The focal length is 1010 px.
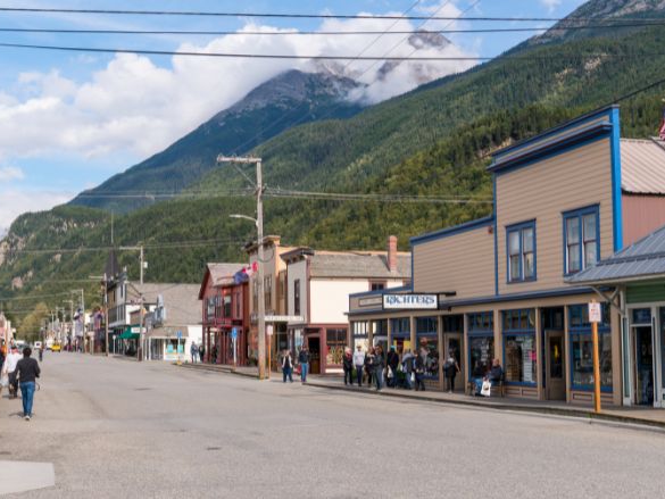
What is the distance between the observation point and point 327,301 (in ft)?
187

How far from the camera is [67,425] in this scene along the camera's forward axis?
2252cm

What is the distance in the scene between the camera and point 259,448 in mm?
17166

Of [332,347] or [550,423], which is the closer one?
[550,423]

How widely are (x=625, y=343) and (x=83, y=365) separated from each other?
164ft

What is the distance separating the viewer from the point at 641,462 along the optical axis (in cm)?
1481

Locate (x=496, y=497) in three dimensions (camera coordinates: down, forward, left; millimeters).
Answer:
(2790, 11469, -1840)

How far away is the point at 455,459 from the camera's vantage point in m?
15.2

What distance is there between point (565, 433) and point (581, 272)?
28.8 ft

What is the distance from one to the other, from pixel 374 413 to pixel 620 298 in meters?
7.22

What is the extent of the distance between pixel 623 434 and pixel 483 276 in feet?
49.7

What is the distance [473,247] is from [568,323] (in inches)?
261

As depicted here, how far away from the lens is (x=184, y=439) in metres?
19.0

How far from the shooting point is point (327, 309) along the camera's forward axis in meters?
57.0

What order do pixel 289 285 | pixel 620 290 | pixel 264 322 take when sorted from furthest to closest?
pixel 289 285 > pixel 264 322 > pixel 620 290

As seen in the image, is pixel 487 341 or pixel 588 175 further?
pixel 487 341

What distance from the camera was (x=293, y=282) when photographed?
59425 millimetres

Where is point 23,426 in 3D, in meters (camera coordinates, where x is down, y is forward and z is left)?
(3.96, 22.33, 6.91)

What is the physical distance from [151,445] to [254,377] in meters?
34.9

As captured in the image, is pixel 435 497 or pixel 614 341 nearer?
pixel 435 497

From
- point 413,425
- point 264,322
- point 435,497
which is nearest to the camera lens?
point 435,497

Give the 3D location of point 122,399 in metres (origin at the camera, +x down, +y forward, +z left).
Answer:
(4.75, 31.78, 6.66)

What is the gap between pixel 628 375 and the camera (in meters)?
26.8
